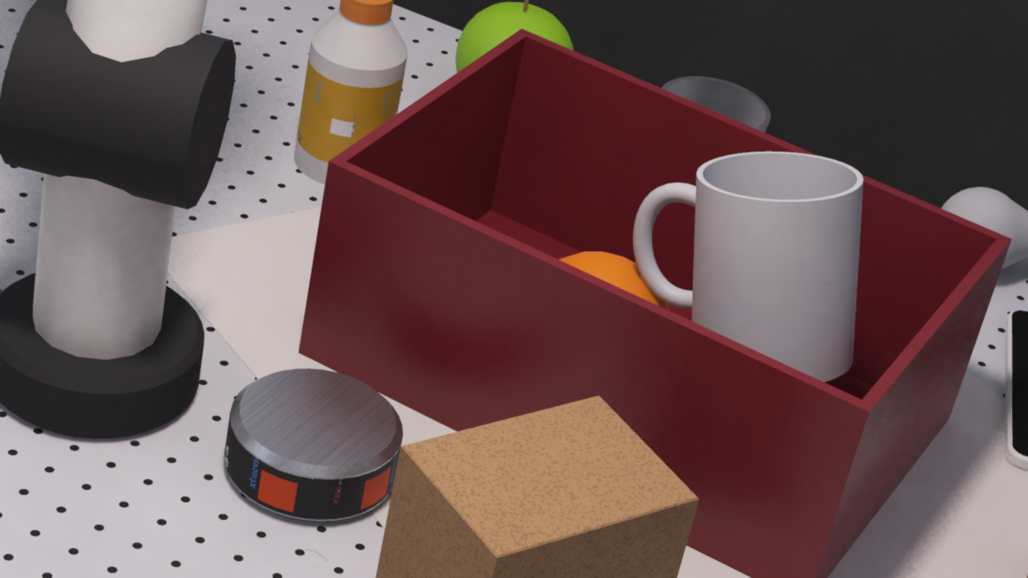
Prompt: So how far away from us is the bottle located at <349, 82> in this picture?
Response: Maybe 1.39 meters.

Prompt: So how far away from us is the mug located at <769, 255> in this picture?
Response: Close to 1.18 meters.

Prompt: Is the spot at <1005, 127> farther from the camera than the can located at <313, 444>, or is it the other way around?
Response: The spot at <1005, 127>, by depth.

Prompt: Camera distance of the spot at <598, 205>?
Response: Roughly 1.40 meters.

